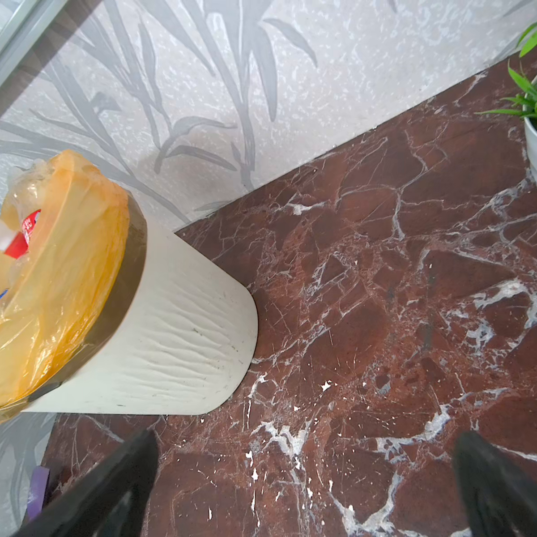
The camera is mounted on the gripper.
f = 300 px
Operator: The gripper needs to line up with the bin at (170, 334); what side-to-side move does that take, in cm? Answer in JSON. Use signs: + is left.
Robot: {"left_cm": 15.2}
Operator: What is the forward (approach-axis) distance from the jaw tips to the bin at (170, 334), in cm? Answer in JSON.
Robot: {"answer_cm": 21.4}
